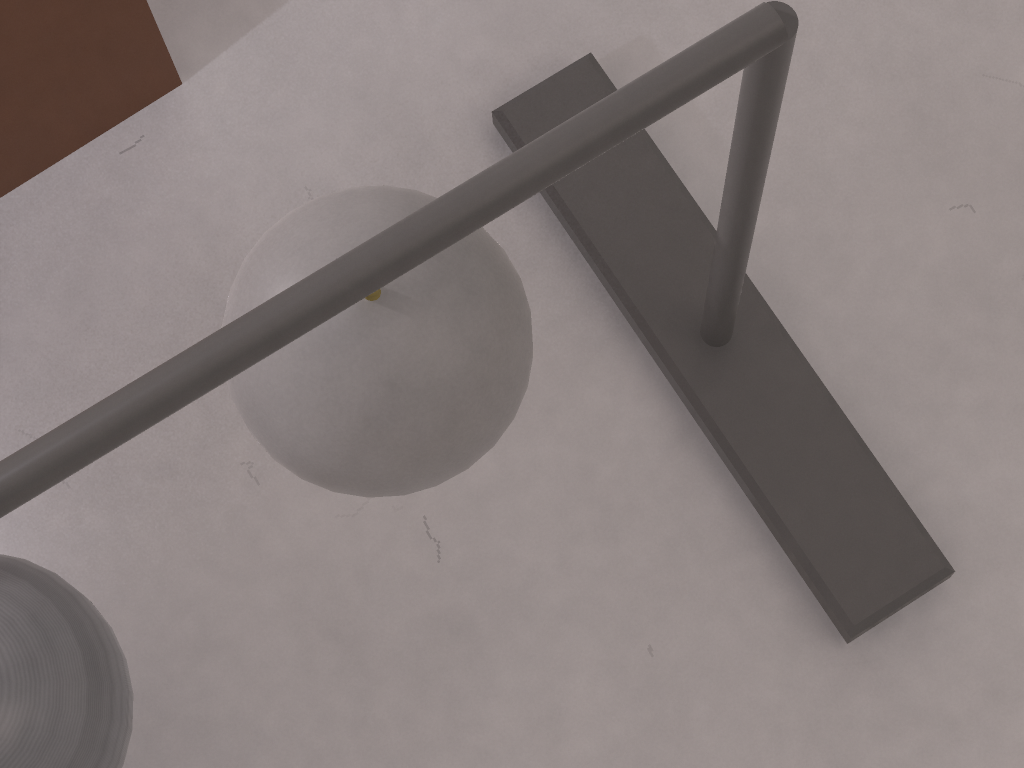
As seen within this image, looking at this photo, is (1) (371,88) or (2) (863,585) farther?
(1) (371,88)

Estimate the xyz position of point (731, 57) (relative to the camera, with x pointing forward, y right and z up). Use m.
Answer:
(0.375, 0.037, 0.055)

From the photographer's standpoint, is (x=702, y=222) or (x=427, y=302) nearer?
(x=427, y=302)

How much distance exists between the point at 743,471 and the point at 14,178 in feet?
0.657

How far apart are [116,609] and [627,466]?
5.12 inches

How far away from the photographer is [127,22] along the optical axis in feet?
1.777

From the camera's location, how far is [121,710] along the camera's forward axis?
45.9cm

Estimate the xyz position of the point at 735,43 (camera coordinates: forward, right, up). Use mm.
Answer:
(375, 37, 57)

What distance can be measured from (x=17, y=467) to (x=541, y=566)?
210mm

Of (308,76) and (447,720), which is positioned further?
(308,76)

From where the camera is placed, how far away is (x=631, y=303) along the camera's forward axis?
55.4 cm

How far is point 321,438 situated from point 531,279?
7.39 inches

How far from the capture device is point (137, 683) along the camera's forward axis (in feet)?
1.783

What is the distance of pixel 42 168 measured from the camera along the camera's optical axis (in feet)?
1.900

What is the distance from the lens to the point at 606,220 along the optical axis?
559 millimetres

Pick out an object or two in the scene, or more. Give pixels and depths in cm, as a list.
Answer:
- ball (385, 357): 38.1 cm

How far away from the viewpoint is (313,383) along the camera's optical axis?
1.258 feet

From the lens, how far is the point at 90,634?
456 millimetres
